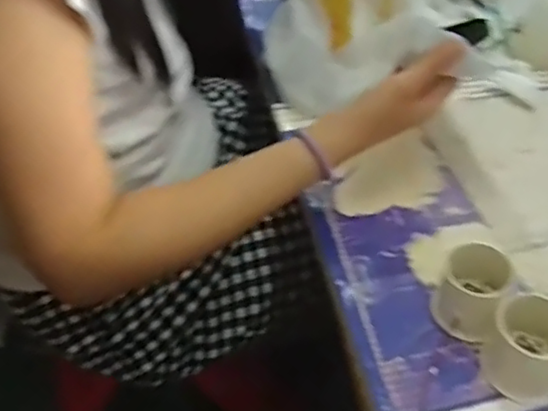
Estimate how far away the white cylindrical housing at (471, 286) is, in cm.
48.3
